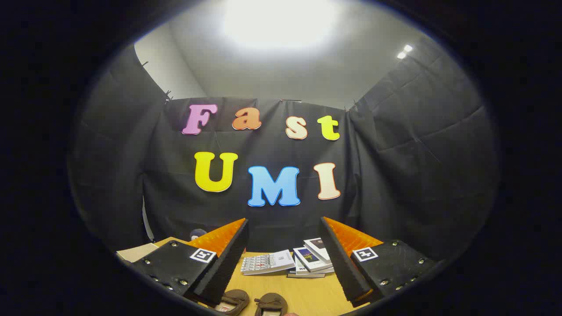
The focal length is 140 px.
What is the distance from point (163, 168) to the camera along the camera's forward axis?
0.83 meters

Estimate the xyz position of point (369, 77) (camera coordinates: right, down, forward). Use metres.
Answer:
(1.426, -1.667, 1.665)

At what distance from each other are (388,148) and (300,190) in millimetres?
714

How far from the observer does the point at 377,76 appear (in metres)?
1.60

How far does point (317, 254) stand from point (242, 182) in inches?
27.55

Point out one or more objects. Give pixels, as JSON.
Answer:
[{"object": "ceiling light", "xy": [281, 19]}]

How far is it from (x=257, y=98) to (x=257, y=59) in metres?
1.21

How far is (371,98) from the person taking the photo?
940 mm

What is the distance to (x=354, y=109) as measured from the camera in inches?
47.40

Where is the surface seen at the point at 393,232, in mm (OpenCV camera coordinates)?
(686, 498, 608)

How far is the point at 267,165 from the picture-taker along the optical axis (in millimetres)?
1012

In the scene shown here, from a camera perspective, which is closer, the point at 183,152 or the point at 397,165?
the point at 397,165

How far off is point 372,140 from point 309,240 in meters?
0.91

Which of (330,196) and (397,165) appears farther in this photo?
(330,196)

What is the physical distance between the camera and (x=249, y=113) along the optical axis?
3.672 feet

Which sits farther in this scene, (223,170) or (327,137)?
(327,137)

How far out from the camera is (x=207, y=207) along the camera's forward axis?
33.42 inches

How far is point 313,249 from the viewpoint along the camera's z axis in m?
0.55
